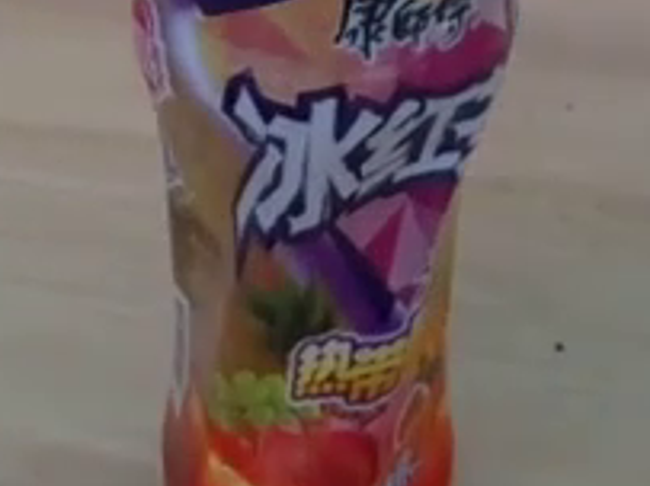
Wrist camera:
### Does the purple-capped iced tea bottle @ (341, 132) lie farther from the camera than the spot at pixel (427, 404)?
No.

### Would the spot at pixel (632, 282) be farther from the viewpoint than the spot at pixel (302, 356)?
Yes.

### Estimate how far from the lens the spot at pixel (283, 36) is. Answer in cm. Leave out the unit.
14

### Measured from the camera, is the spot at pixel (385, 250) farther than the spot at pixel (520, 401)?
No.

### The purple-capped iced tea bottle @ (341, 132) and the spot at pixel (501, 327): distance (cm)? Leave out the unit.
15

